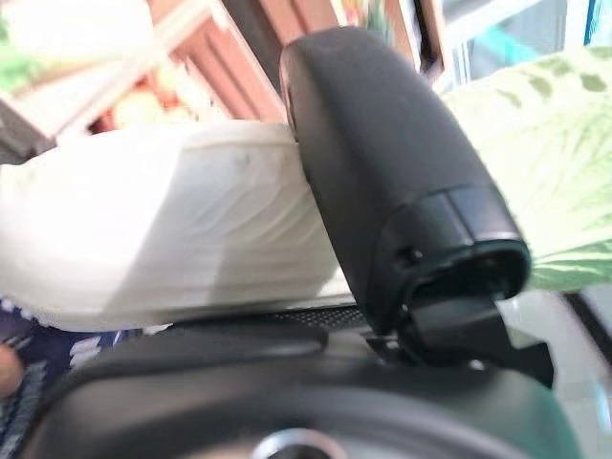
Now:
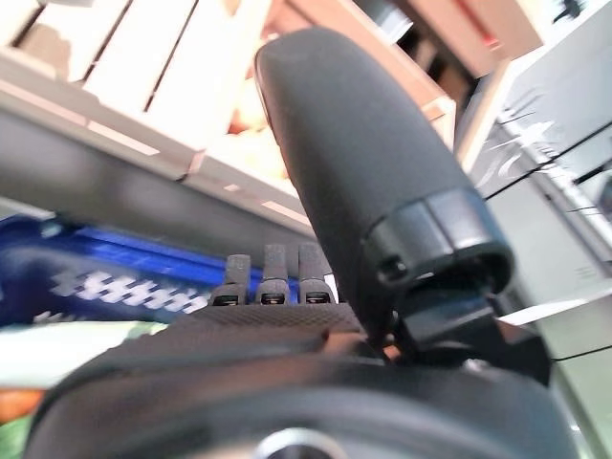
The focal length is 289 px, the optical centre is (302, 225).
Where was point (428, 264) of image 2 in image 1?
on the gripper
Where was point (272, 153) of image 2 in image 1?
[130, 165]
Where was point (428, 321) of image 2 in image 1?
on the gripper
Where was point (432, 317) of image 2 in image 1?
on the gripper
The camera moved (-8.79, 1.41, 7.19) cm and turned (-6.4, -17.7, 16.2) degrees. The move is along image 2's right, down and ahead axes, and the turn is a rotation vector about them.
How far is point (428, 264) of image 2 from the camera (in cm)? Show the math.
Same point in image 1: it moves with the camera, so can't triangulate
Estimated depth ≈ 5.2 cm
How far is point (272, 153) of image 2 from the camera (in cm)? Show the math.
Same point in image 1: (130, 165)
Lens distortion: small
Corrected for the turn = (130, 165) rotated by (6.4, 17.7, -16.2) degrees = (219, 174)
Parallax in x = 219 − 272 = -53 px
Pixels from centre = 219 − 302 = -83 px
Depth = (focal length × move right − pixels from centre × move ahead) / parallax = (289 × (-8.79) − (-83) × 7.19) / (-53) = (-2540.31 − (-596.77)) / (-53) = -1943.54 / (-53) = 36.7 cm
